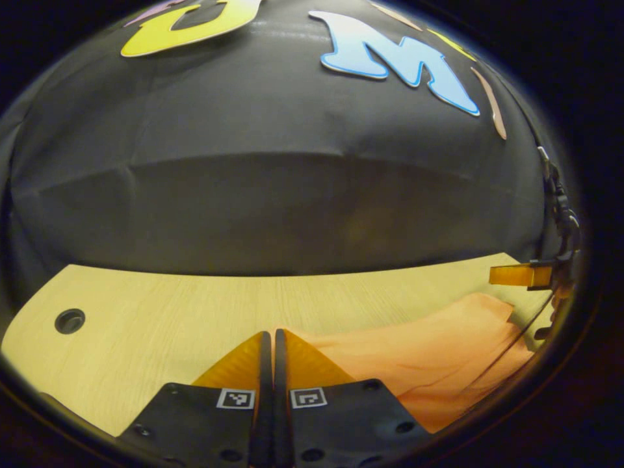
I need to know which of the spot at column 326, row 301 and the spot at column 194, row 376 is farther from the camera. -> The spot at column 326, row 301 is the more distant one.
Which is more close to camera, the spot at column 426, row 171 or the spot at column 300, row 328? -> It's the spot at column 300, row 328.
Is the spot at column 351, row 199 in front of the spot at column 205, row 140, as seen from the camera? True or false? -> false
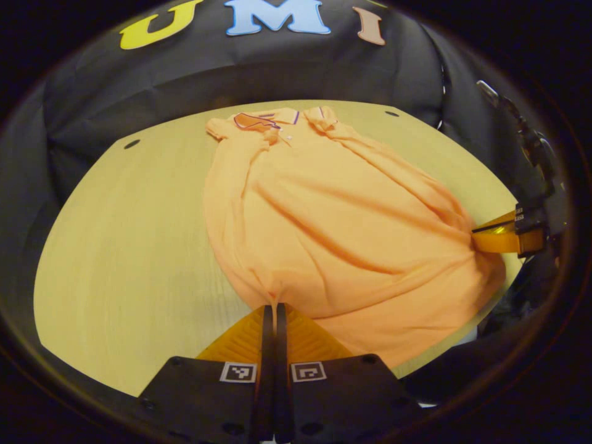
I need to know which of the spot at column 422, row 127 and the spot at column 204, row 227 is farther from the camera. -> The spot at column 422, row 127 is the more distant one.
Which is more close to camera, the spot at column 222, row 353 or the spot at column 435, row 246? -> It's the spot at column 222, row 353.
